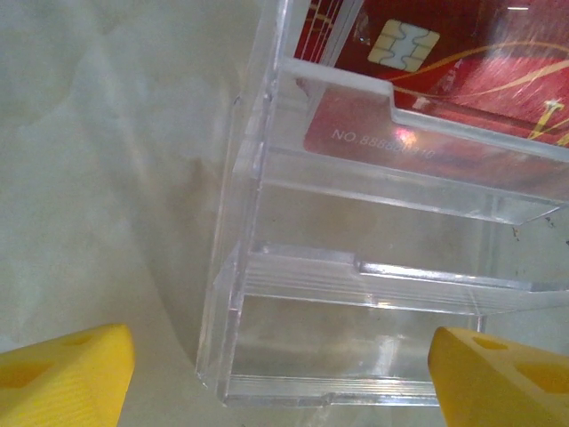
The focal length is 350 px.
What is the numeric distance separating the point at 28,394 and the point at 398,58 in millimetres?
90

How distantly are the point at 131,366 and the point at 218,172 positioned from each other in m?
0.062

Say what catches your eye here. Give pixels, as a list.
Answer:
- clear plastic stand (373, 294)

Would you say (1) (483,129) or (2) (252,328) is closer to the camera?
(1) (483,129)

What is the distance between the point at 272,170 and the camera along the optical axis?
0.112 meters

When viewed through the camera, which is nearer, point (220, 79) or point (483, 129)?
point (483, 129)

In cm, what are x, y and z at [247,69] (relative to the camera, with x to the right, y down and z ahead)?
(-1.0, -4.9, 11.7)

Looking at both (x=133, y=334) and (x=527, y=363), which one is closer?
(x=527, y=363)

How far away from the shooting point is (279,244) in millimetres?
120

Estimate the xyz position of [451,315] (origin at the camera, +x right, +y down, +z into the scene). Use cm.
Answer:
(6.7, 3.8, 13.4)

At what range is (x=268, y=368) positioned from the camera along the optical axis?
119mm

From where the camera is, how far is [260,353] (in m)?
0.119

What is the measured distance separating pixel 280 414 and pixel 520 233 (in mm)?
117

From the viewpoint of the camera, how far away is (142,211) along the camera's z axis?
11.0cm

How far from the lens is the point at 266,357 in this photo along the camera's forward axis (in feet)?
0.391

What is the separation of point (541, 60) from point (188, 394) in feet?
0.420

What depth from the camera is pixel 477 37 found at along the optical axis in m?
0.063

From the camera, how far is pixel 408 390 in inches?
5.15
